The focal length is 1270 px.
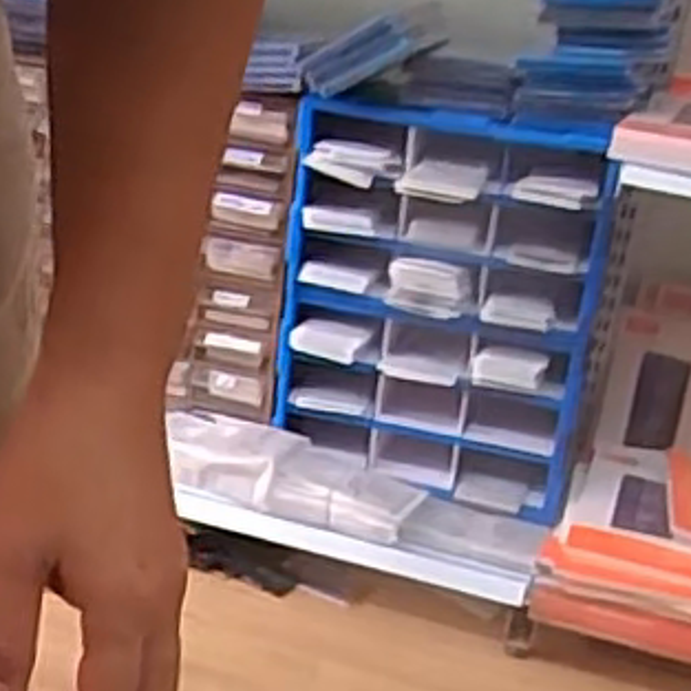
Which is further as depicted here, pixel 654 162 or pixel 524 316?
pixel 524 316

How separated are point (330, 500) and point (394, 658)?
206mm

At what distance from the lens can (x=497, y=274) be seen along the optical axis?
4.781 ft

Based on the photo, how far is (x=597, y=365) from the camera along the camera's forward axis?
5.244 feet

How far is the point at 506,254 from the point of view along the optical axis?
1449mm

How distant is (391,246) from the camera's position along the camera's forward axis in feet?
4.89

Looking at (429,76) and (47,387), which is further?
(429,76)

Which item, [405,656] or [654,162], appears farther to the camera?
[405,656]

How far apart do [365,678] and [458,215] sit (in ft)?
1.80

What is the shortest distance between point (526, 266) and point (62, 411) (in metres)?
1.03

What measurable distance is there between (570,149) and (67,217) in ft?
3.31

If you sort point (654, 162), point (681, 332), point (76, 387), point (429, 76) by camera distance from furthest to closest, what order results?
point (681, 332) → point (429, 76) → point (654, 162) → point (76, 387)

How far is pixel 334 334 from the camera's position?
5.009 feet

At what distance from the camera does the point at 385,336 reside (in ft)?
4.99

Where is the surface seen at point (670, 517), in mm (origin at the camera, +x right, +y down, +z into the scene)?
(382, 203, 1495)

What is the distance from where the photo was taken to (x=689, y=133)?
129.7 centimetres

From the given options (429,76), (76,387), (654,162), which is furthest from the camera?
(429,76)

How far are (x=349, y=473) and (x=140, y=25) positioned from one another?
1.09 metres

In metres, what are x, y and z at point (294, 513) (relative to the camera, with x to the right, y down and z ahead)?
(-0.060, 0.199, 1.497)

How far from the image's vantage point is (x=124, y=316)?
0.48 m

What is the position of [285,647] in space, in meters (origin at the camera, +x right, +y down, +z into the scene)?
(-0.071, 0.358, 1.487)

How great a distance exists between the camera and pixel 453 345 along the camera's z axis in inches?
59.10

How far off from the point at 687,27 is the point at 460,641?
0.77 meters
